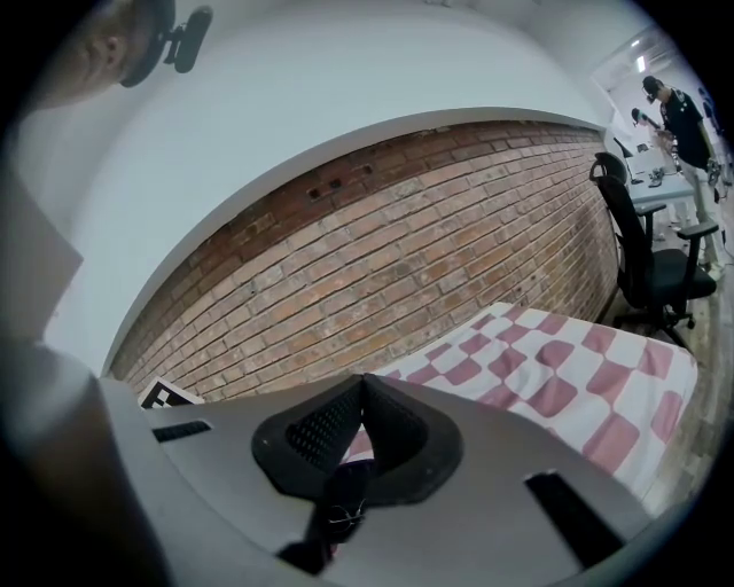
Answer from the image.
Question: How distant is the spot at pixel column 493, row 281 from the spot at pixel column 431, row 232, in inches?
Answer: 12 inches.

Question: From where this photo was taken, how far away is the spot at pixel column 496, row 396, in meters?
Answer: 0.26 meters.

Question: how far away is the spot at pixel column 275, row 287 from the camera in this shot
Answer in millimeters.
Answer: 525 millimeters.

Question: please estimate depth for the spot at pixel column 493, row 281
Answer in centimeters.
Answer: 56 centimeters.

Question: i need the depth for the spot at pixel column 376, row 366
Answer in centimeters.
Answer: 56 centimeters.

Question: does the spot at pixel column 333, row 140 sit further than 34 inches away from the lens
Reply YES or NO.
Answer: NO.

